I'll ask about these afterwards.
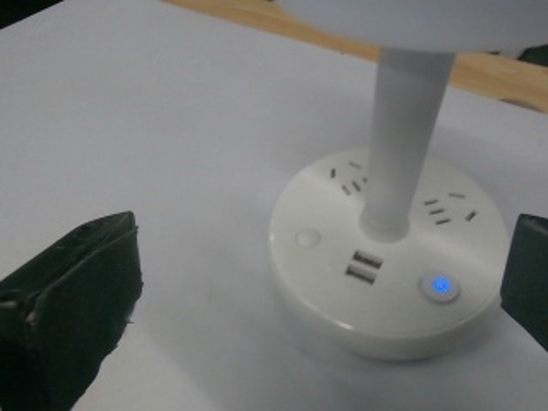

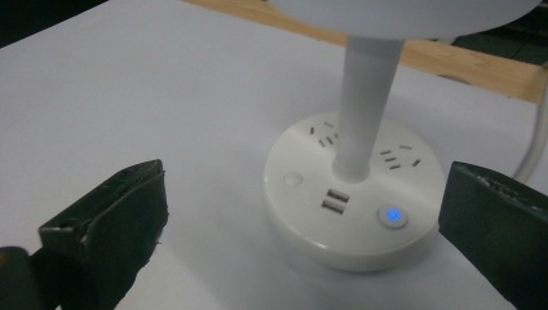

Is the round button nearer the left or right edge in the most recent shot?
right
